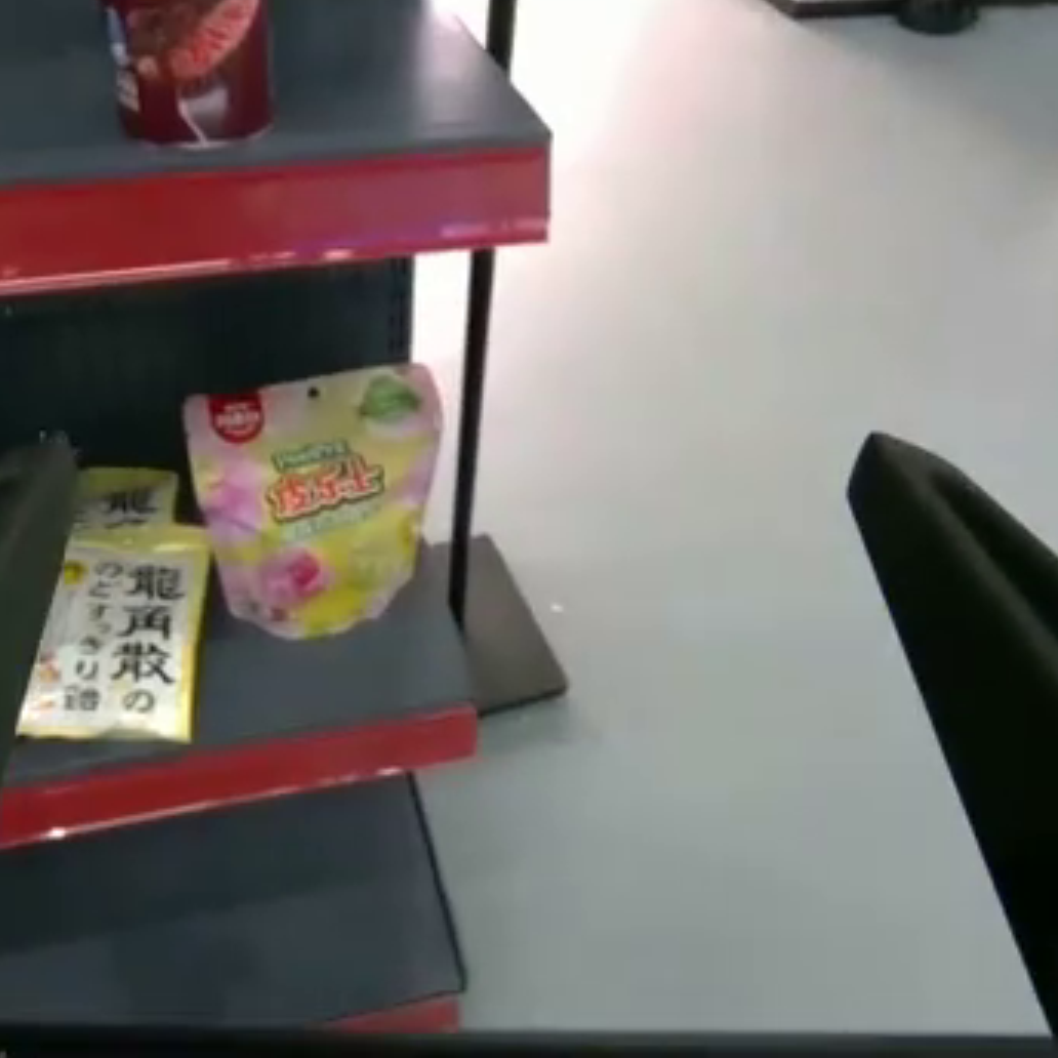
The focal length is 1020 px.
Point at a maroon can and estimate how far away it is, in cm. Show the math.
Location: (161, 44)
Edge pixels: (116, 50), (270, 43)
Apparent span = √((270 − 116)² + (50 − 43)²) = 154 px
Actual span ≈ 5.9 cm
Distance from the camera = focal length × actual span ÷ apparent span = 1020 × 5.9 ÷ 154 = 39.1 cm
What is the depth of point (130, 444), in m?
0.875
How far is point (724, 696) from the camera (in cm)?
136.0
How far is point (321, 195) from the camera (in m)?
0.412
